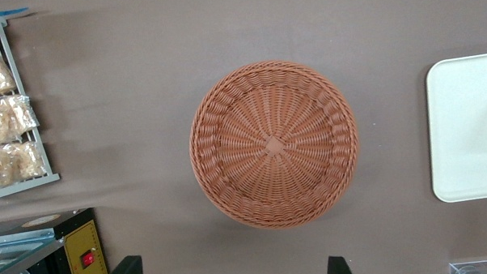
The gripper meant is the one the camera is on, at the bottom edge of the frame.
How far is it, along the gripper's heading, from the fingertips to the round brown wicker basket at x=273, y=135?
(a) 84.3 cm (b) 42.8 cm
(b) 42.8 cm
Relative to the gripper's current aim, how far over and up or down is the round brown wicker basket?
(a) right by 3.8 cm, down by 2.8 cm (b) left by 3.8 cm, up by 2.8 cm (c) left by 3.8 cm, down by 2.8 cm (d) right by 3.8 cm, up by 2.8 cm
(d) right by 3.8 cm, up by 2.8 cm
